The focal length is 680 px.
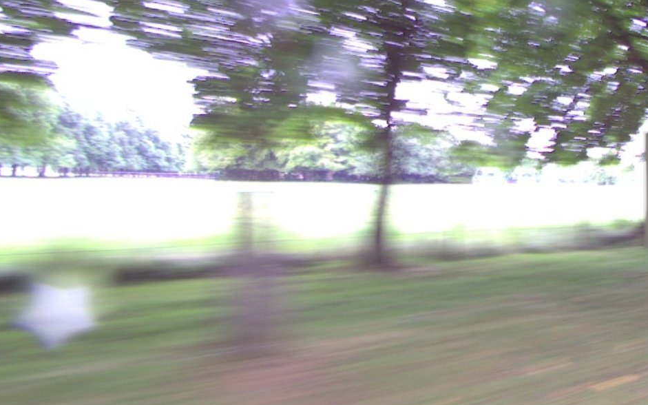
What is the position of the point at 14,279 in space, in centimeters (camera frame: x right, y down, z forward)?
(-410, 99, 996)

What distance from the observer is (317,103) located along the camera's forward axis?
15.1m

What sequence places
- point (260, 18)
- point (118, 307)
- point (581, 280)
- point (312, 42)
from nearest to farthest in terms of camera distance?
point (260, 18), point (118, 307), point (581, 280), point (312, 42)

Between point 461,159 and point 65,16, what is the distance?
27.0 feet

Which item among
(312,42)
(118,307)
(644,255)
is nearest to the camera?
(118,307)

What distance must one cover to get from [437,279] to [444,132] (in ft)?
16.5

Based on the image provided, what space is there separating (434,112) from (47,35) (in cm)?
745

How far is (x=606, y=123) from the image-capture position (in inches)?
816

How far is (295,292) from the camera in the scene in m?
9.92

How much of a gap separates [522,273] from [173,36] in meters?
7.79

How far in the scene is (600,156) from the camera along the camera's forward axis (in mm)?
21400

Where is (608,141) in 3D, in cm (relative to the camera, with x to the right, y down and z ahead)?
(1003, -207, 2295)

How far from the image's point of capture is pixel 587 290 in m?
9.73

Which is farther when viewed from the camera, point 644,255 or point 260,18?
point 644,255

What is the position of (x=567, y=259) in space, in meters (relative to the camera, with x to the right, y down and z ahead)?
(5.11, 1.16, 13.81)

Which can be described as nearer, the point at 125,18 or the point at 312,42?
the point at 125,18

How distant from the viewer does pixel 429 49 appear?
14.1 meters

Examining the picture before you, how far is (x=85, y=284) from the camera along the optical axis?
33.3 feet

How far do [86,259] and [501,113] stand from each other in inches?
351

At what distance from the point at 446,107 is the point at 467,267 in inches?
207

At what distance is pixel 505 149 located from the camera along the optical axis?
18798 millimetres

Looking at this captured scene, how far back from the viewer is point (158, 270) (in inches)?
433

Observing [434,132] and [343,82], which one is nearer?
[343,82]
